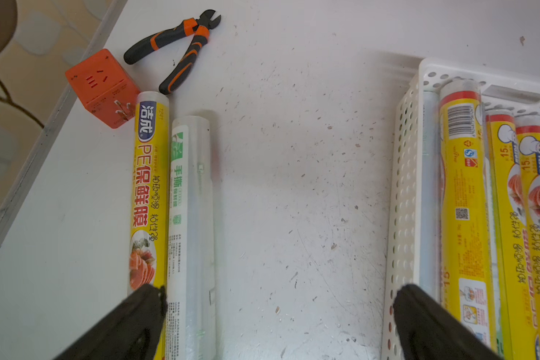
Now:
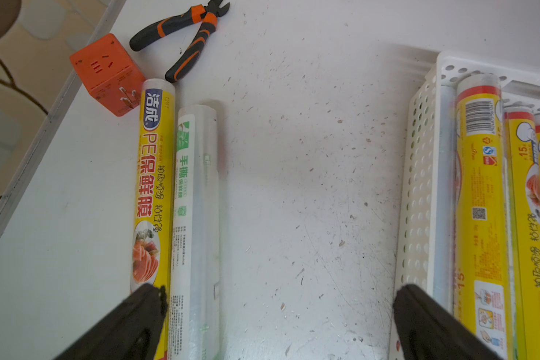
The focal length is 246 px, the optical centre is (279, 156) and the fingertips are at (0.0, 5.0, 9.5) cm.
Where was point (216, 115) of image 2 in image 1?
[209, 125]
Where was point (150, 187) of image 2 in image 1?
[145, 197]
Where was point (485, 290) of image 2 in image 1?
[469, 287]
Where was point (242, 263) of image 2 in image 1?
[237, 269]
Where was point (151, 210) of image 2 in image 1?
[147, 220]
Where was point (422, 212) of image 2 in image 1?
[409, 214]
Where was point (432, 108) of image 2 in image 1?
[415, 113]
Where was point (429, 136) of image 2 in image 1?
[414, 140]
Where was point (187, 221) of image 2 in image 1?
[182, 230]
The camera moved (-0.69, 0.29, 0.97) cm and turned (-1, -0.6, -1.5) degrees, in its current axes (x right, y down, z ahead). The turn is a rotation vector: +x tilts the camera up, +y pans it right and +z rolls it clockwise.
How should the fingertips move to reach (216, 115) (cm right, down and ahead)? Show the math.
In image 1: (209, 125)
Lens distortion: small
Without the rotation = (209, 125) rotated by (1, 0.6, 1.5) degrees = (213, 119)
Shift in y = 119 - 115 = 4 px, too small to triangulate
Depth by eye: about 30.7 cm
Right of the camera: about -7.9 cm
Down from the camera: about -4.8 cm
Offset = (right, down, depth) - fingertips = (-7.9, -4.8, 30.7) - (0.0, 5.0, 9.5) = (-7.9, -9.8, 21.2) cm
If I closed now, would that point be between the fingertips? no
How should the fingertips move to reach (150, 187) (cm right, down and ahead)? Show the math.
In image 1: (145, 197)
Lens distortion: small
Without the rotation = (145, 197) rotated by (1, 0.6, 1.5) degrees = (148, 189)
Shift in x = 148 - 150 = -2 px, too small to triangulate
Depth by eye: about 27.0 cm
Right of the camera: about -14.3 cm
Down from the camera: about 3.1 cm
Offset = (right, down, depth) - fingertips = (-14.3, 3.1, 27.0) - (0.0, 5.0, 9.5) = (-14.3, -1.9, 17.5) cm
If I closed now, would that point be between the fingertips? no
